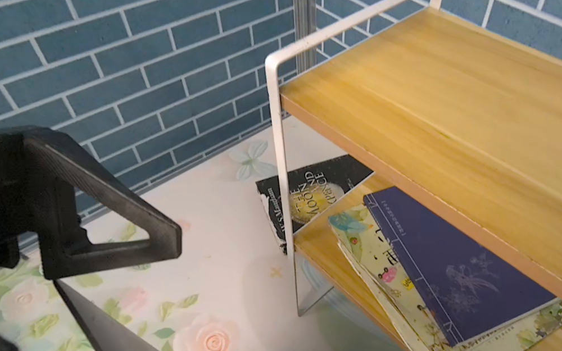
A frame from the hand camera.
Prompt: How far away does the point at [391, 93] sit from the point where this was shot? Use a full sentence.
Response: Looking through the camera, the point at [391, 93] is about 305 mm away.

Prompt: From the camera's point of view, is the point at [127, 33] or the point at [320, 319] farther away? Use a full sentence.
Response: Of the point at [320, 319] and the point at [127, 33], the more distant from the viewpoint is the point at [127, 33].

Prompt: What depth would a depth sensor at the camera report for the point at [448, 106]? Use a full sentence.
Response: The point at [448, 106] appears at a camera distance of 290 mm.

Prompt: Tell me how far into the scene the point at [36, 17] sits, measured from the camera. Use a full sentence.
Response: The image puts the point at [36, 17] at a depth of 574 mm.

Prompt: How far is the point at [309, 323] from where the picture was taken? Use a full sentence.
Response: Measured from the camera, the point at [309, 323] is 523 mm away.

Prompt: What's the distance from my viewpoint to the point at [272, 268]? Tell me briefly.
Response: The point at [272, 268] is at a depth of 596 mm.

